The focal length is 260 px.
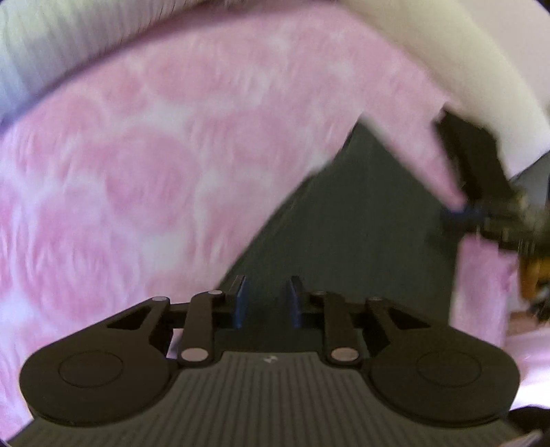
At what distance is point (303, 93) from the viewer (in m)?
0.325

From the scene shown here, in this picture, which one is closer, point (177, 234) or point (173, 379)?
point (173, 379)

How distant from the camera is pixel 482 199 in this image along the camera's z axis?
343mm

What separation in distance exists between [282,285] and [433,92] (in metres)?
0.629

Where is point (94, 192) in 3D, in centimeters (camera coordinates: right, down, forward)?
(-16.8, -2.9, 19.5)

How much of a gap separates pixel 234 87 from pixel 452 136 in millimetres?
413

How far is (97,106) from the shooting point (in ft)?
0.708

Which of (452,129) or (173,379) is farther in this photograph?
(452,129)

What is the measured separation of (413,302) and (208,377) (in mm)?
258

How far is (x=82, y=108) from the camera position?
0.208 m

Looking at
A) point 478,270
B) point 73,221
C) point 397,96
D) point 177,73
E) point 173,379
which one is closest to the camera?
point 173,379

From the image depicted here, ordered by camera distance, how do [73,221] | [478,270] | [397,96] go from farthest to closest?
1. [397,96]
2. [478,270]
3. [73,221]

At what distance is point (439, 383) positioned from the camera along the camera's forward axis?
44 millimetres

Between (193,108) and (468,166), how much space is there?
46.6 centimetres

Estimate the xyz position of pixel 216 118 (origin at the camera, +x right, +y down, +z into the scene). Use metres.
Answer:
(-0.064, -0.118, 0.264)

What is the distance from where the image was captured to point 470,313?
0.954ft

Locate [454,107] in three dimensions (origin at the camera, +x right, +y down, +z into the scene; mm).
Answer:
(499, -320, 516)

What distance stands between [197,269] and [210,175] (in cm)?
9.2

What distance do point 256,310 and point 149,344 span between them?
0.448 feet

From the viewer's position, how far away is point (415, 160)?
362 mm

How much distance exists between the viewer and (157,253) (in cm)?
20.2

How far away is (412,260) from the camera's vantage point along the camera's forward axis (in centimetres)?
25.6
